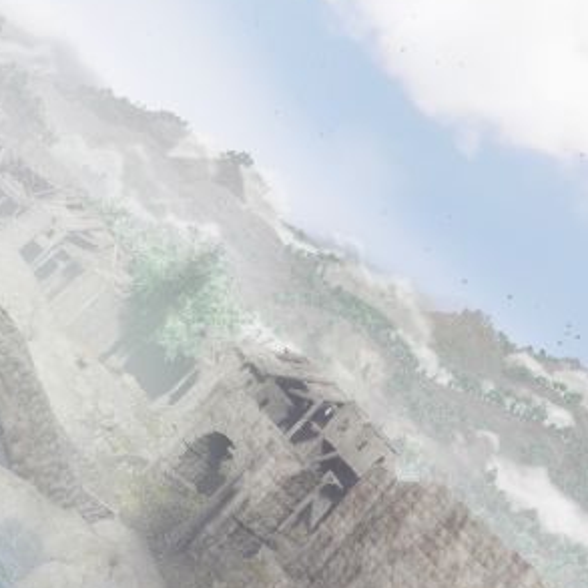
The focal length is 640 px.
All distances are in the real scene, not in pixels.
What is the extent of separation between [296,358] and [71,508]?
26309 millimetres

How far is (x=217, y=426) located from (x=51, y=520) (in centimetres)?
1108

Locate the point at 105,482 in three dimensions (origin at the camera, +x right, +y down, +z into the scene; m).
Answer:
(-8.87, 8.57, 32.20)

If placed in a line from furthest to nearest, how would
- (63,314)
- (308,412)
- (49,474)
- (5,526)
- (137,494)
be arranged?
(63,314), (308,412), (137,494), (49,474), (5,526)

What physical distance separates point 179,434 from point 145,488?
3.40 meters

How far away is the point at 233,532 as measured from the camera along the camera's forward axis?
3173 cm

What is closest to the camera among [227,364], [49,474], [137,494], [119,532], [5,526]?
[5,526]

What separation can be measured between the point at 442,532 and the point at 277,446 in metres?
9.23

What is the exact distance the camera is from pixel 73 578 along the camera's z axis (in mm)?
23968

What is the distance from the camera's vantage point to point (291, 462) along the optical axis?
3252 cm

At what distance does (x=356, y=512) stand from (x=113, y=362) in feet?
112

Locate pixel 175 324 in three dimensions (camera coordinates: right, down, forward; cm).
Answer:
(-945, 202, 5248)

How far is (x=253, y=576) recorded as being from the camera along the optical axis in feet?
89.1

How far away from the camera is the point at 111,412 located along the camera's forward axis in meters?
40.0

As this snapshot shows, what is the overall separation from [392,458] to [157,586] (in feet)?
77.9

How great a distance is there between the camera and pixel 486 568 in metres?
25.1

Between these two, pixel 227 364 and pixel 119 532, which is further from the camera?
pixel 227 364

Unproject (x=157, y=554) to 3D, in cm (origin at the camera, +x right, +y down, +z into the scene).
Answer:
(-583, 1087, 2975)

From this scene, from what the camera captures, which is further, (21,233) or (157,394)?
(21,233)

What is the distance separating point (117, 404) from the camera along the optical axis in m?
42.2

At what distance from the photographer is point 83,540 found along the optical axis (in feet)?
84.4

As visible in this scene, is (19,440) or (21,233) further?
(21,233)

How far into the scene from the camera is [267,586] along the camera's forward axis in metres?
26.5
